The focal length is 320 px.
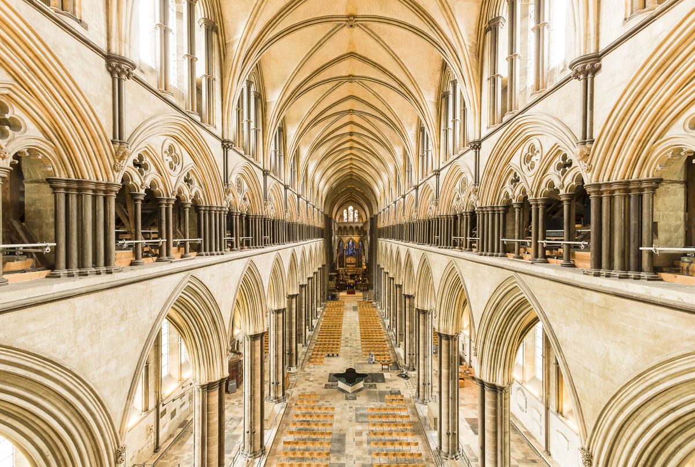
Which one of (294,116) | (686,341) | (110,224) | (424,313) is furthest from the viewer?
(294,116)

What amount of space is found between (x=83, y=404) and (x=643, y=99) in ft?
26.3

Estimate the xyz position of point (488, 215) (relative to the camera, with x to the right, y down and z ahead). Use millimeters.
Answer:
(3667, -467, 8297)

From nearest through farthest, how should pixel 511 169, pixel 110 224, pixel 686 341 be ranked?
pixel 686 341
pixel 110 224
pixel 511 169

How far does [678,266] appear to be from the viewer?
167 inches

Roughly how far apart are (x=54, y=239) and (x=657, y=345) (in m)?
7.63

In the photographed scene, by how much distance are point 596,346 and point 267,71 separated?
14158mm

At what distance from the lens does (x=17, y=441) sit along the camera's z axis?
360 centimetres

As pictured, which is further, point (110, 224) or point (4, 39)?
point (110, 224)

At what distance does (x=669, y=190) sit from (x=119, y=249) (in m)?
9.53

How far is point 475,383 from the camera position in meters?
16.4

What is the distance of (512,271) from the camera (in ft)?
22.2

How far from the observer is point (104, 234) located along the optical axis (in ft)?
15.6

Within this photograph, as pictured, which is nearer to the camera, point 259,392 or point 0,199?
point 0,199

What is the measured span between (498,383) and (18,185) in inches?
408

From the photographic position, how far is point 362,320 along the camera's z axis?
2858cm

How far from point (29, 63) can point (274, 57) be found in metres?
10.9

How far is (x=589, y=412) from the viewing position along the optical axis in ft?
14.9

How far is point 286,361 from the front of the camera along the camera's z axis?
59.1 feet

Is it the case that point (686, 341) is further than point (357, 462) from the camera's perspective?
No

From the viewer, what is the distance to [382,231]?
3431cm

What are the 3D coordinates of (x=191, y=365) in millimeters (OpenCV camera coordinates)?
(-3825, 3248, 7848)

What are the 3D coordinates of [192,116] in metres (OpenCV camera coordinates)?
(-3.59, -2.72, 7.39)
